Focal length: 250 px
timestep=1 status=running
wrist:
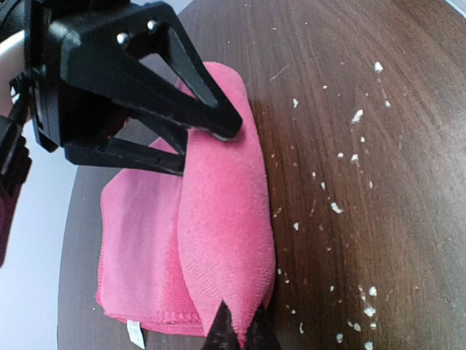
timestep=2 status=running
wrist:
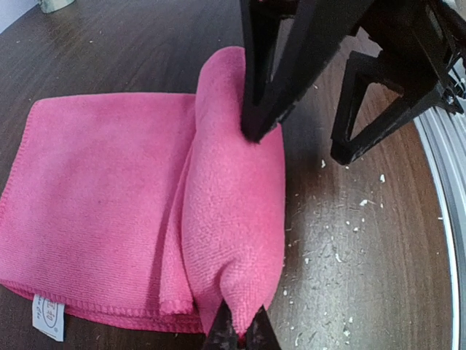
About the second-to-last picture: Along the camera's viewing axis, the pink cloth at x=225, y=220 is 95 mm out.
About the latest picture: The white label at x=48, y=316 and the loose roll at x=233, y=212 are 131 mm apart.
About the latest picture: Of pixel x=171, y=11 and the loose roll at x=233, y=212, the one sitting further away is pixel x=171, y=11.
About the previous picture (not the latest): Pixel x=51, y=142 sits 116 mm from the camera.
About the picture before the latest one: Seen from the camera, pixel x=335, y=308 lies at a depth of 89 mm.
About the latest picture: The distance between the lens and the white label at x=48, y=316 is 101 mm.
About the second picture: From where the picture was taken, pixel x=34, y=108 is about 152 mm away.
